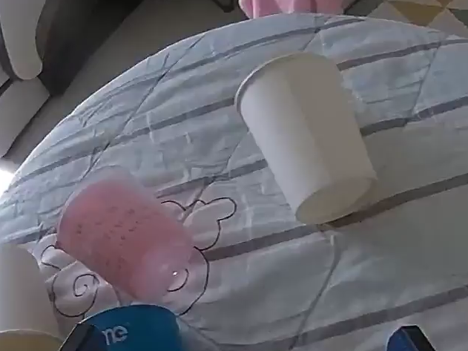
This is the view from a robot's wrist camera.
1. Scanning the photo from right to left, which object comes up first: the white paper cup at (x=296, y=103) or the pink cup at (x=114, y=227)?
The white paper cup
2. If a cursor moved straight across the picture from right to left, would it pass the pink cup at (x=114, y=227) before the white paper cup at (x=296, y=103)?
No
